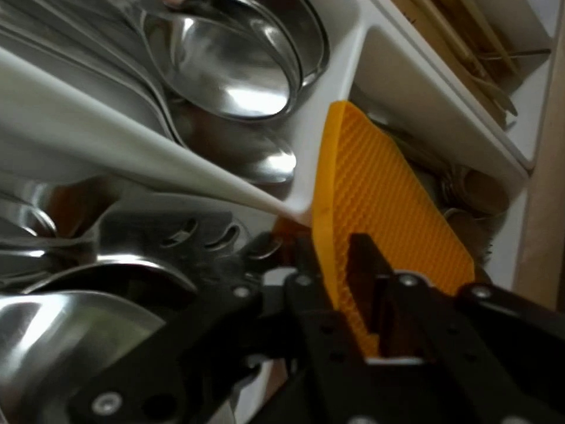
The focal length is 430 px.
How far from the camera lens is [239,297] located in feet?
0.378

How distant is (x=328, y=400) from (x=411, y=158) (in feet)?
0.839

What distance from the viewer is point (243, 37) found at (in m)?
0.188

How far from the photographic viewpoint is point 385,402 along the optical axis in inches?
3.04

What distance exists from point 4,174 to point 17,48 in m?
0.043

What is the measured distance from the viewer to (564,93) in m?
0.351

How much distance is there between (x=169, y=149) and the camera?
0.488ft

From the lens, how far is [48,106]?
129 millimetres

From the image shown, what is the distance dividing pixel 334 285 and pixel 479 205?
0.719 feet

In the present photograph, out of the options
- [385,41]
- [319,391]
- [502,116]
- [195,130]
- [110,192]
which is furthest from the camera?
[502,116]

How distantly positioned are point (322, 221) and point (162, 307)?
0.070 meters

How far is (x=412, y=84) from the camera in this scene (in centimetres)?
26.7

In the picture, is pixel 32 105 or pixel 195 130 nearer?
pixel 32 105

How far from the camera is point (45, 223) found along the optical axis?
0.481 ft

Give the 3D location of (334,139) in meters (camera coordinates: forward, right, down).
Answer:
(0.191, 0.022, -0.032)

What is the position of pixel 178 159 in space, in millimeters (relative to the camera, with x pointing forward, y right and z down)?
(153, -37, -19)

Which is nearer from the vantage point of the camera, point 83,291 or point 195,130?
point 83,291
